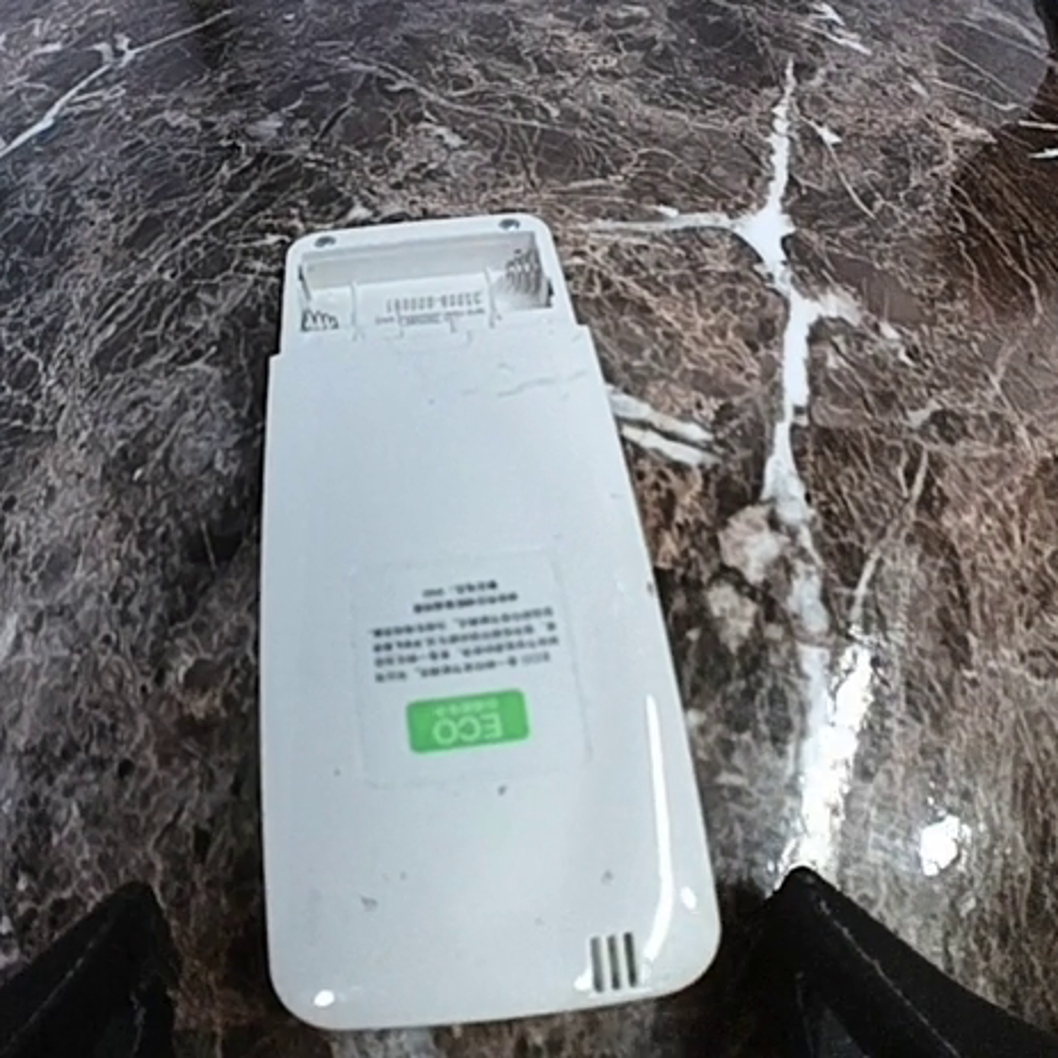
Query: For the desk at (928, 419) and the green sticker at (467, 723), whose distance to the camera is larger?
Result: Of the desk at (928, 419) and the green sticker at (467, 723), the one sitting further away is the desk.
Query: What distance is the remote control at (467, 650) from the camera at?
Result: The z-distance from the camera to the remote control at (467, 650) is 9.9 centimetres.
Query: I need the length of the green sticker at (467, 723).
Result: In real life, the green sticker at (467, 723) is about 1.4 centimetres long.
Query: Next, the distance between the remote control at (467, 650) and the desk at (928, 419).
Result: The segment joining the remote control at (467, 650) and the desk at (928, 419) has a length of 10.8 centimetres.
